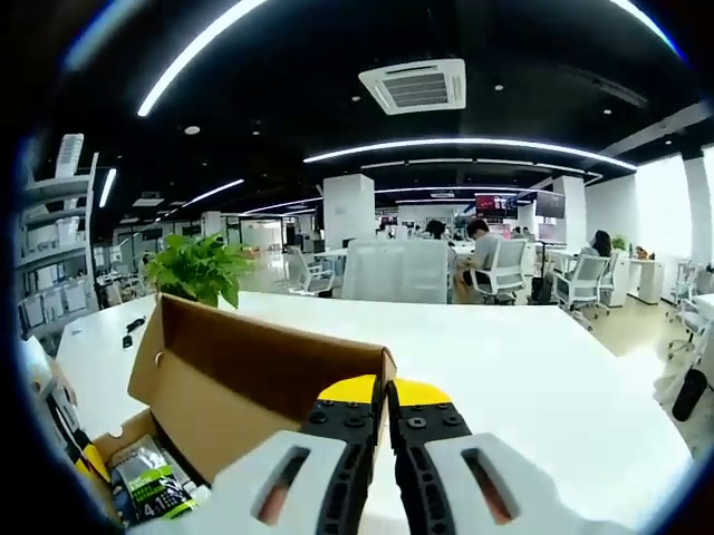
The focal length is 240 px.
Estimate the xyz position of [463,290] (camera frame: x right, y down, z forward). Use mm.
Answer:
(1042, 223, 2664)

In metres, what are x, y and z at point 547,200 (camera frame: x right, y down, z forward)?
(2.311, -0.968, 2.447)

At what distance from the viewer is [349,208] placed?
4.957m

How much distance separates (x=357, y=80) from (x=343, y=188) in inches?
124.18

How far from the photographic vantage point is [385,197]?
207.62 inches

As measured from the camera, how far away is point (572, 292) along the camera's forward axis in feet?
6.210

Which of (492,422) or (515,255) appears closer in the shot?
(492,422)

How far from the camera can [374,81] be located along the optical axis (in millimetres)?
1634

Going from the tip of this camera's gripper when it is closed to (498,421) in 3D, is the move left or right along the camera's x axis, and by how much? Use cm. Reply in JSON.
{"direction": "right", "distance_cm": 17.9}

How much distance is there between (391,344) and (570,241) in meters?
6.039

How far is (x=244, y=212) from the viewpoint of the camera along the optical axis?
4.855 meters

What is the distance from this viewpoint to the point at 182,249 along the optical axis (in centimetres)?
47.3

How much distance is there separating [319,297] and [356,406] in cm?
275.6

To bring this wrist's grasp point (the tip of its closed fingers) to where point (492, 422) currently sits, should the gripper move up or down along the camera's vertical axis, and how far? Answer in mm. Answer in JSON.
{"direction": "down", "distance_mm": 179}

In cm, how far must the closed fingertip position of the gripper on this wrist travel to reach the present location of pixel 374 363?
1.3

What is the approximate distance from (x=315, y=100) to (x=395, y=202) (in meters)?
3.450

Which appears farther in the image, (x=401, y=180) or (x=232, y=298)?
(x=401, y=180)

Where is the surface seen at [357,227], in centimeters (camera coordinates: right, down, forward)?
(-39.8, -94.7, 502.4)

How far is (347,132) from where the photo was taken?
2979 mm

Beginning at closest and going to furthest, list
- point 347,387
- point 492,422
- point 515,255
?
point 347,387
point 492,422
point 515,255

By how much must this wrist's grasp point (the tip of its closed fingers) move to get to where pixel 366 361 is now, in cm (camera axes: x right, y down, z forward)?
(-1.7, -0.1, 0.6)

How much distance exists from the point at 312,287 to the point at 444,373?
95.90 inches

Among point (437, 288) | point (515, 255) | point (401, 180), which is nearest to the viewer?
point (437, 288)

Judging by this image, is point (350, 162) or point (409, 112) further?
point (350, 162)

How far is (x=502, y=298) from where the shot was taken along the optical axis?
2.409 m

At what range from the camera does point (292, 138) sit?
9.720 feet

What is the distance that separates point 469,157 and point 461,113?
82.12 inches
